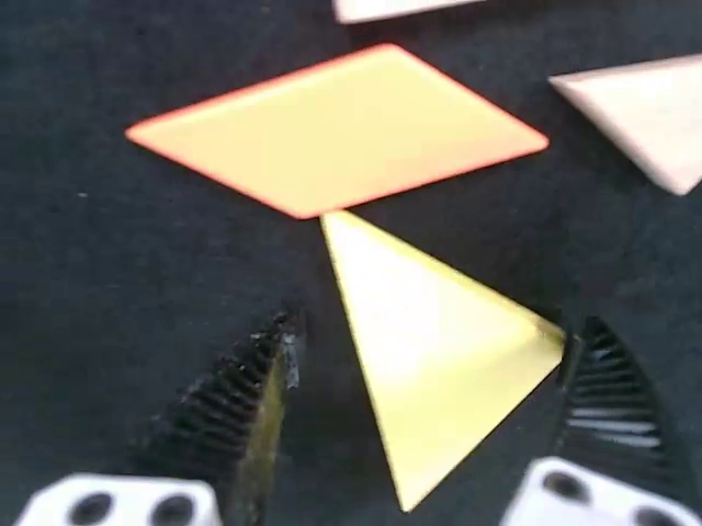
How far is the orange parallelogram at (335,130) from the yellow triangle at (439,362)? approx. 65 millimetres
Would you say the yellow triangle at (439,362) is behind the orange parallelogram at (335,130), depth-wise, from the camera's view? yep
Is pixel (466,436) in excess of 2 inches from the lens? yep
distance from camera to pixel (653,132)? approx. 100 millimetres
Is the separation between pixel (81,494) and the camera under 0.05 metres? nope
